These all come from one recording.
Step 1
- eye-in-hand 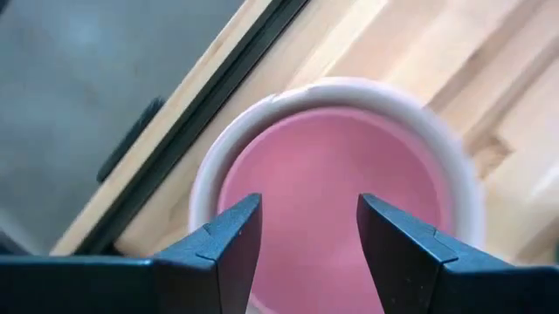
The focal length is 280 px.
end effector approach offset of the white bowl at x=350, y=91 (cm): 8.0
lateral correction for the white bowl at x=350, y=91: right
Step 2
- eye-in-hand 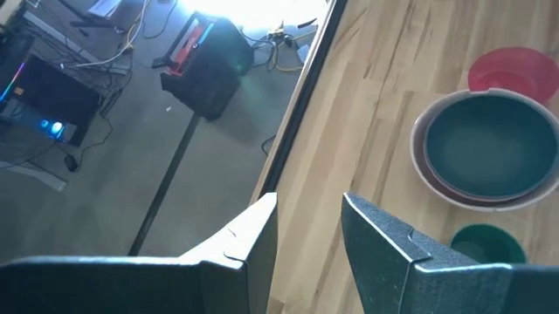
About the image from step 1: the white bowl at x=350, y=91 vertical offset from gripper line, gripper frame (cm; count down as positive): -3.6
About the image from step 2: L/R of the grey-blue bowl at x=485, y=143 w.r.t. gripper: right
